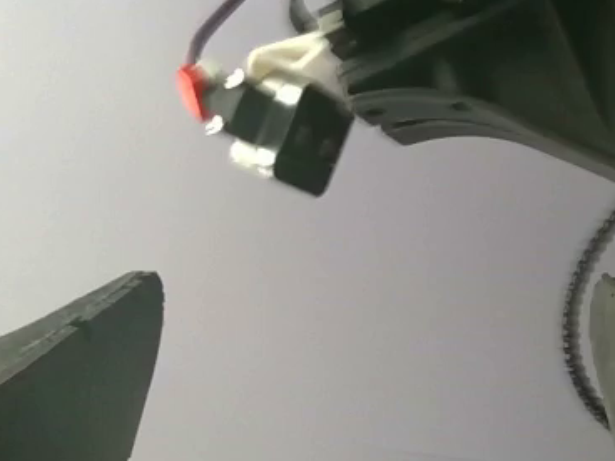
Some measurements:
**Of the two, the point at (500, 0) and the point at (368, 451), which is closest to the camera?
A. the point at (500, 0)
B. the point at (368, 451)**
A

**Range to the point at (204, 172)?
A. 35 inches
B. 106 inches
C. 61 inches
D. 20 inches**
A

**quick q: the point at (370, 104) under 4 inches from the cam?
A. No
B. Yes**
A

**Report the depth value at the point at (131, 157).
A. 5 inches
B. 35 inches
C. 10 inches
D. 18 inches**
B

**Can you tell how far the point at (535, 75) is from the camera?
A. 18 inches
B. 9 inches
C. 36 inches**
B

